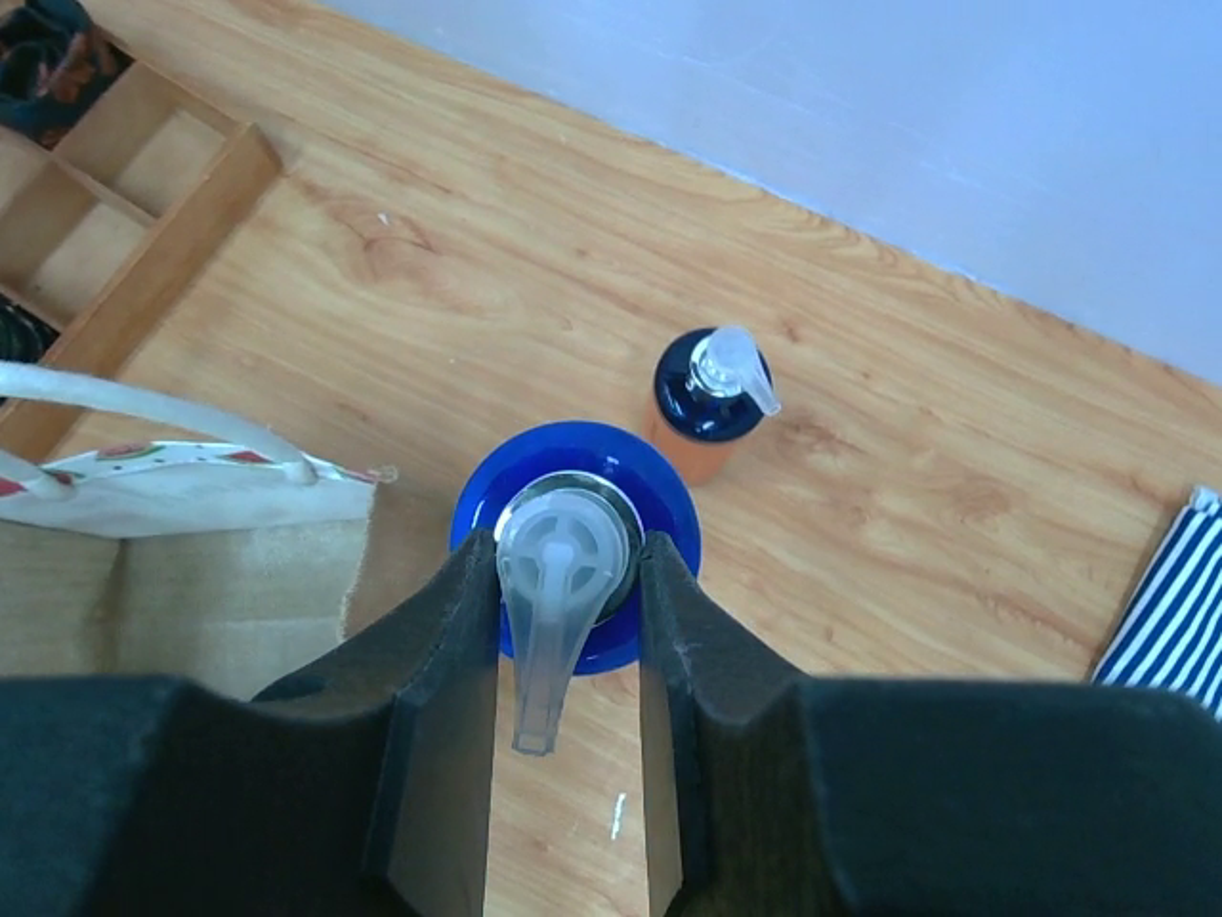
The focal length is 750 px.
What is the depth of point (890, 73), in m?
0.38
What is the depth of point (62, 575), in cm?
39.1
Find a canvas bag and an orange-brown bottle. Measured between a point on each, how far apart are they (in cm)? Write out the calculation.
Canvas bag: pixel (218, 564), depth ≈ 45.5 cm
Orange-brown bottle: pixel (715, 392), depth ≈ 32.2 cm
Gap in the image plane ≈ 30.1 cm
Depth gap = 45.5 - 32.2 = 13.3 cm
Straight-line distance = √(gap in the image plane² + depth gap²) = √(30.1² + 13.3²) = 32.9 cm
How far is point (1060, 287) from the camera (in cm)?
47.3
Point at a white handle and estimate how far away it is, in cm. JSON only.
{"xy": [287, 453], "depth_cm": 31.1}
